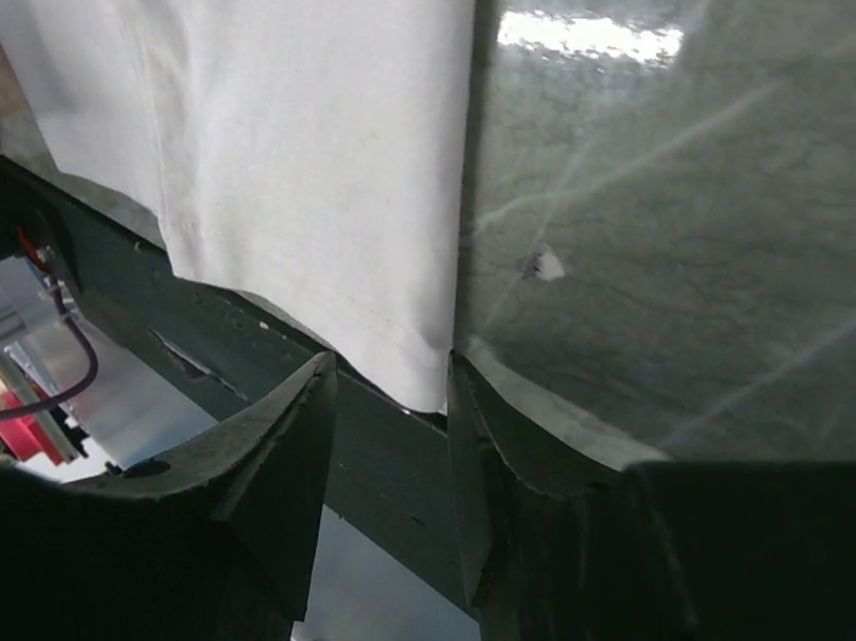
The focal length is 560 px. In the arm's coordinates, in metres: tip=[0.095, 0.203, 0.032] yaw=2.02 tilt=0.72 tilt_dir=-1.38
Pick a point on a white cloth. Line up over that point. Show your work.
White cloth: pixel (270, 99)
Where the gripper would land: (423, 337)
Gap right in the picture ~ -0.062 m
Gap up in the picture ~ 0.050 m
Picture right, in the arm's axes = (cos(yaw), sin(yaw)) = (cos(2.02), sin(2.02)) = (-0.434, 0.901)
Picture up, in the arm's axes = (-sin(yaw), cos(yaw)) = (-0.901, -0.434)
Move = gap right * picture right + gap up * picture up = -0.062 * (-0.434, 0.901) + 0.050 * (-0.901, -0.434) = (-0.018, -0.078) m
New position = tip + move = (0.095, 0.203) + (-0.018, -0.078) = (0.077, 0.125) m
Distance to move = sqrt((-0.018)**2 + (-0.078)**2) = 0.080 m
Lined up already (within 0.02 m)? 0.080 >= 0.02, so no
